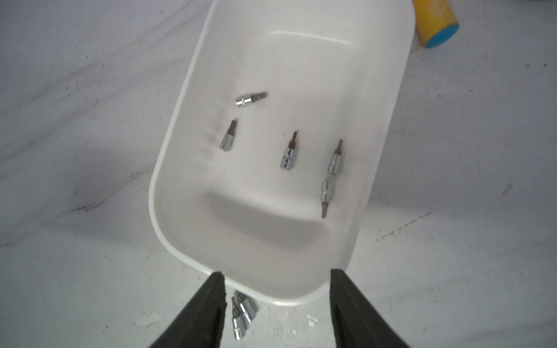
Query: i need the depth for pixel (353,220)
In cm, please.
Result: 12.9 cm
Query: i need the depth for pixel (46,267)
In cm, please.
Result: 26.0 cm
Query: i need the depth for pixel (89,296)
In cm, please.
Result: 24.1 cm
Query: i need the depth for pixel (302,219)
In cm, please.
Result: 19.7 cm
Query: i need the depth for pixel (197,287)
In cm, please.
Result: 21.4 cm
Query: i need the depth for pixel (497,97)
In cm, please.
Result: 17.8 cm
